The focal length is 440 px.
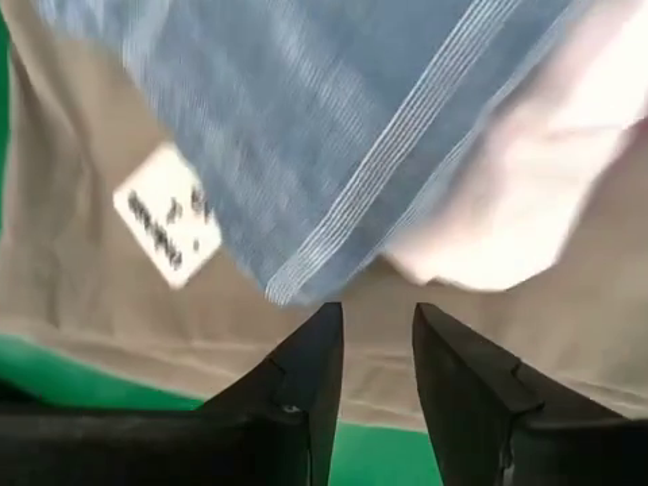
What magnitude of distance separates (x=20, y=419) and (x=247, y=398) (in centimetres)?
3.0

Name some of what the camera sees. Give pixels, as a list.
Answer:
- tan garment [590, 282]

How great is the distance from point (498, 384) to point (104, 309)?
16.8 centimetres

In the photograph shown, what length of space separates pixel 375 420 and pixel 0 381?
0.277 meters

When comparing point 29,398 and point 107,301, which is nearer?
point 107,301

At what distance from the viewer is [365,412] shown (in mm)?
154

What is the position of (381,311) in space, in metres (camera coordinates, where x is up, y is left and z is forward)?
(-0.024, -0.020, 0.156)

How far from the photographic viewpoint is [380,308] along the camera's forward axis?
6.14 inches

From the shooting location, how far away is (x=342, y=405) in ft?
0.510

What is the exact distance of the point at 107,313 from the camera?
18.3 centimetres

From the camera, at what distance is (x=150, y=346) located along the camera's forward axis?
0.590ft

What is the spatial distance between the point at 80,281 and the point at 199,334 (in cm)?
5.8

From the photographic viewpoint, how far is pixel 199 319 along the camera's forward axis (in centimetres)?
17.4

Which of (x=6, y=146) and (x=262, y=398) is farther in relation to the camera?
(x=6, y=146)

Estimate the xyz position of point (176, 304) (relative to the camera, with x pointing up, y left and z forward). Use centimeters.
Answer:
(-2.5, 6.0, 17.6)

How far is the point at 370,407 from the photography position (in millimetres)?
153

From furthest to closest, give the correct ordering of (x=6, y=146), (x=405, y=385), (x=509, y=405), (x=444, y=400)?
(x=6, y=146)
(x=405, y=385)
(x=444, y=400)
(x=509, y=405)

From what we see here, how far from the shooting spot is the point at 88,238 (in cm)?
18.4
